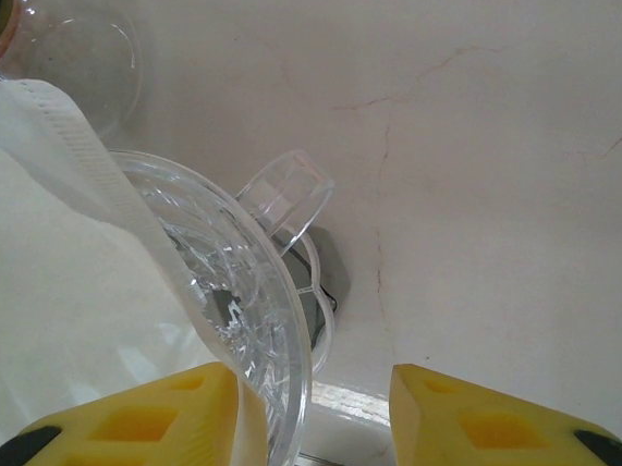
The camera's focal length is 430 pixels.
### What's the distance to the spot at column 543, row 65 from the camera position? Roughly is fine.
10 in.

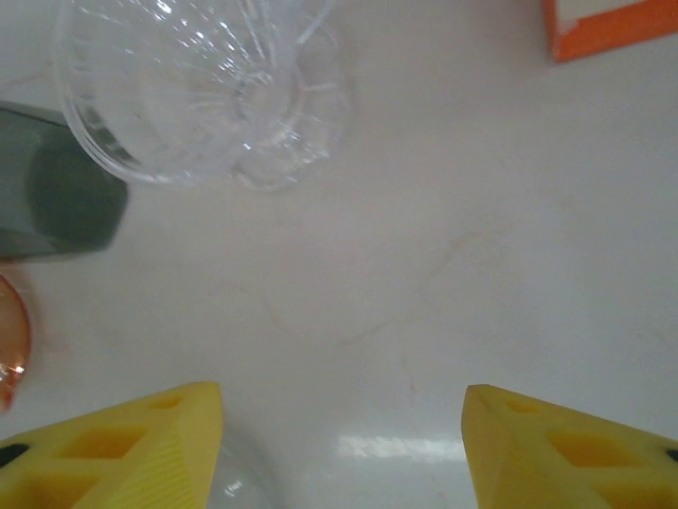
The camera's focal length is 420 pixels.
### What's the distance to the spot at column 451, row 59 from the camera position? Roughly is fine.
8 in.

